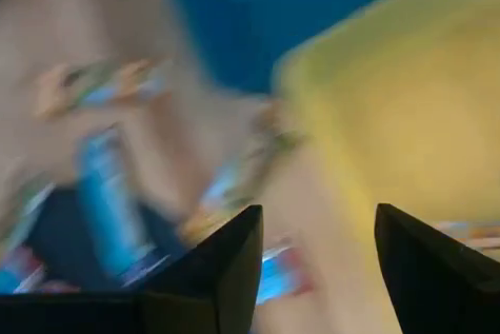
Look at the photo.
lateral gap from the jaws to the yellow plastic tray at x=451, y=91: 3.7 inches to the right
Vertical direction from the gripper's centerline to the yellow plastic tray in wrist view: Up
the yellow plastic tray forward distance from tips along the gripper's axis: 4.8 inches
